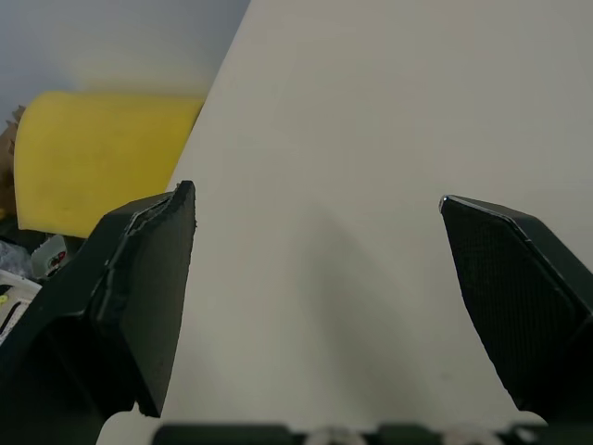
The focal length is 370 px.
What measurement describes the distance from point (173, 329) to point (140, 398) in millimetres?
16

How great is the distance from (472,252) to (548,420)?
3.6 centimetres

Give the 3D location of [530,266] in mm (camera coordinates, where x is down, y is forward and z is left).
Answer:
(8, 64, -42)

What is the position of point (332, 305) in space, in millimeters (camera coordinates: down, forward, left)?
(33, 146, -15)

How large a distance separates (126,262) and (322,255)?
10.8 centimetres

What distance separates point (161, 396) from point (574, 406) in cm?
7.1

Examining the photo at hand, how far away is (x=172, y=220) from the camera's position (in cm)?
7.7

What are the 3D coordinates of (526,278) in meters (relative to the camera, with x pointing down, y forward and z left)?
(0.010, 0.065, -0.042)

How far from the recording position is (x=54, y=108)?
0.859 m

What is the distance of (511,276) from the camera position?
0.069m

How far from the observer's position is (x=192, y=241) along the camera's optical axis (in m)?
0.096

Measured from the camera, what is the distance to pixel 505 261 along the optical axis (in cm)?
7.1

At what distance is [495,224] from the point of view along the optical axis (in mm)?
75

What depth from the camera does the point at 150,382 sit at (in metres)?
0.064

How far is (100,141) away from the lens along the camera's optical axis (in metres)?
0.834

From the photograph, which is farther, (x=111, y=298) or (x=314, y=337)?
(x=314, y=337)

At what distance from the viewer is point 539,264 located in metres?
0.063

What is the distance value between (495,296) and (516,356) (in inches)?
0.48
